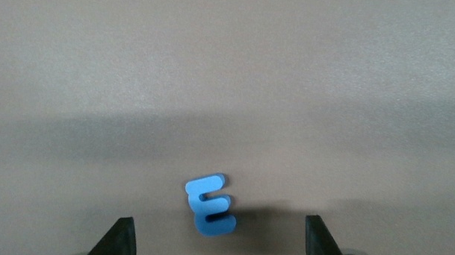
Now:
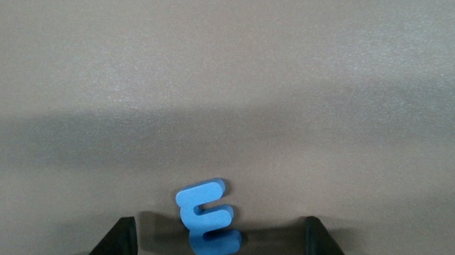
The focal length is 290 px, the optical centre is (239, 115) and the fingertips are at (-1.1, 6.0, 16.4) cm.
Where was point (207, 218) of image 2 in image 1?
[209, 204]
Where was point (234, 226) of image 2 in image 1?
[230, 211]
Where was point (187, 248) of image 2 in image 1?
[192, 228]
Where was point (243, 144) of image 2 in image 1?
[241, 147]
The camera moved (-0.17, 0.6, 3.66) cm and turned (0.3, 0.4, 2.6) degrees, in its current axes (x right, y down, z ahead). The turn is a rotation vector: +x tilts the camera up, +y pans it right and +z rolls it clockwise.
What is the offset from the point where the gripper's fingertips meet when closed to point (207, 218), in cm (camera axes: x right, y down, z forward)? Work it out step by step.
Same point in image 1: (209, 204)
Lens distortion: small
Without the rotation = (209, 204) rotated by (-0.3, -0.4, -2.6) degrees = (211, 207)
Shift in y = 207 − 218 = -11 px
Pixels from centre = 207 − 115 = 92 px
Depth = (focal length × move down − pixels from centre × move ahead) / shift = (290 × 0.6 − 92 × 3.66) / (-11) = (174 − 336.72) / (-11) = -162.72 / (-11) = 14.8 cm
Right of the camera = (x − centre x) × depth / focal length = (207 − 239) × 14.8 / 290 = -1.6 cm
Down from the camera = (y − centre y) × depth / focal length = (218 − 115) × 14.8 / 290 = 5.3 cm
Offset = (right, down, depth) − fingertips = (-1.6, 5.3, 14.8) − (-1.1, 6.0, 16.4) = (-0.5, -0.7, -1.6) cm
If I closed now, would that point be between the fingertips? yes
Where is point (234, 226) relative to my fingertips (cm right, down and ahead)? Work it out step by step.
Same point in image 1: (230, 211)
Lens distortion: small
Without the rotation = (230, 211) rotated by (-0.3, -0.4, -2.6) degrees = (232, 213)
Shift in y = 213 − 226 = -13 px
Pixels from centre = 213 − 115 = 98 px
Depth = (focal length × move down − pixels from centre × move ahead) / shift = (290 × 0.6 − 98 × 3.66) / (-13) = (174 − 358.68) / (-13) = -184.68 / (-13) = 14.2 cm
Right of the camera = (x − centre x) × depth / focal length = (234 − 239) × 14.2 / 290 = -0.2 cm
Down from the camera = (y − centre y) × depth / focal length = (226 − 115) × 14.2 / 290 = 5.4 cm
Offset = (right, down, depth) − fingertips = (-0.2, 5.4, 14.2) − (-1.1, 6.0, 16.4) = (0.9, -0.6, -2.2) cm
If I closed now, would that point be between the fingertips? yes
